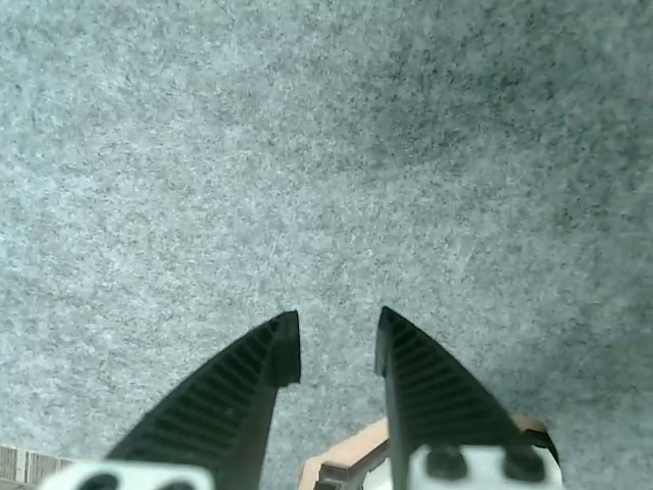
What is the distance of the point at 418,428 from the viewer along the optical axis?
8.5cm

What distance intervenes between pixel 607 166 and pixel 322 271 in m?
0.128

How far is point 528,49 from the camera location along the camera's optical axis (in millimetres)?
177

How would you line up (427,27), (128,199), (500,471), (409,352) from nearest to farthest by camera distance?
1. (500,471)
2. (409,352)
3. (427,27)
4. (128,199)

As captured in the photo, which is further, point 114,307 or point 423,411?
point 114,307

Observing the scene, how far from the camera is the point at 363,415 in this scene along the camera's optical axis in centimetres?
23.4

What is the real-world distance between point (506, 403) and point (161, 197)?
0.194 metres

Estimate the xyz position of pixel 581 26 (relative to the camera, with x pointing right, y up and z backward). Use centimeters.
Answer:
(9.7, 8.3, -17.4)

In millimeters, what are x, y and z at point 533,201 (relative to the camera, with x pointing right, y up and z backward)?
(89, 19, -198)

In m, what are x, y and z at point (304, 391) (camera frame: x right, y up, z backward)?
(-0.010, -0.074, -0.233)

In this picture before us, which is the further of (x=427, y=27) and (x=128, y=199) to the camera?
(x=128, y=199)

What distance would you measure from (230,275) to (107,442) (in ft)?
0.403

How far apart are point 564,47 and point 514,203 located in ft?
0.205

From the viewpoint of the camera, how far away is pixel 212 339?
224 mm

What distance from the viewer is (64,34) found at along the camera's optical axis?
176mm

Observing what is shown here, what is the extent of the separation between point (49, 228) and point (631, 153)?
0.250 m

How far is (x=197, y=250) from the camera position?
0.207 metres

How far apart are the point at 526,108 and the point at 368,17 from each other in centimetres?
7.2

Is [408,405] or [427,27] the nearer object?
[408,405]

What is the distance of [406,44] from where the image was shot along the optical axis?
0.579 feet

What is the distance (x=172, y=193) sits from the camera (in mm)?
198

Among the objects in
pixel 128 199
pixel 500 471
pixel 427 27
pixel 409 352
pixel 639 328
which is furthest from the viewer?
pixel 639 328

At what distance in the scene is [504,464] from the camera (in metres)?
0.075
